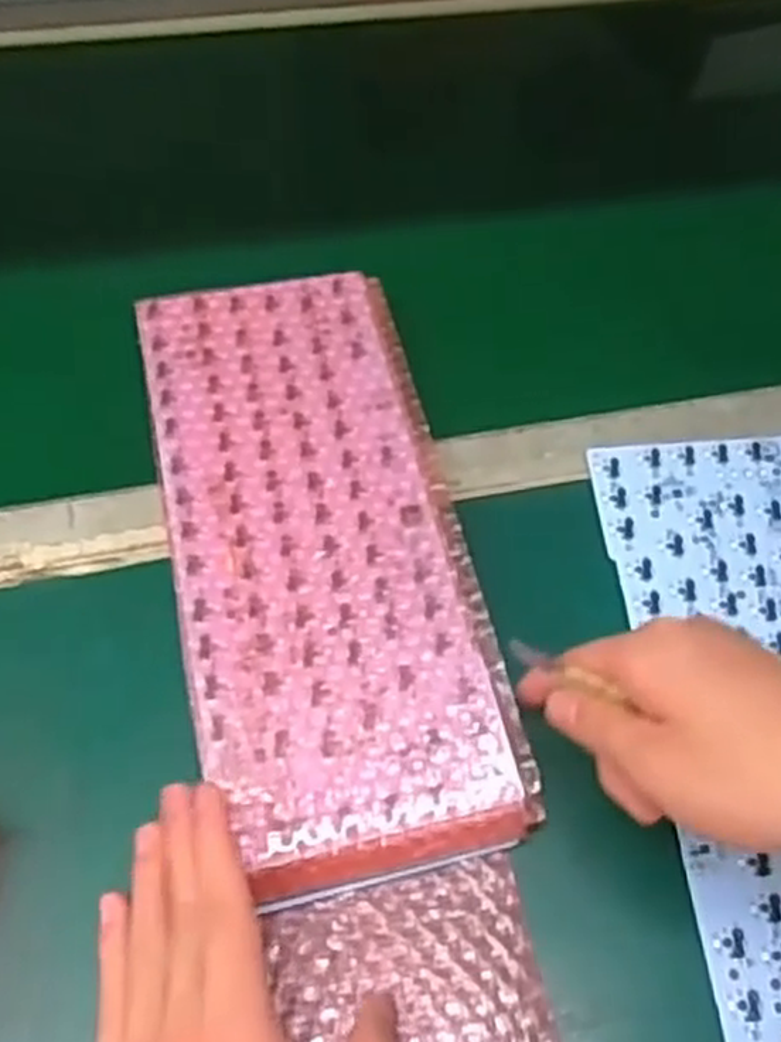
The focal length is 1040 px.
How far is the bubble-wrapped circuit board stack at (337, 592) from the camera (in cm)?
49.8
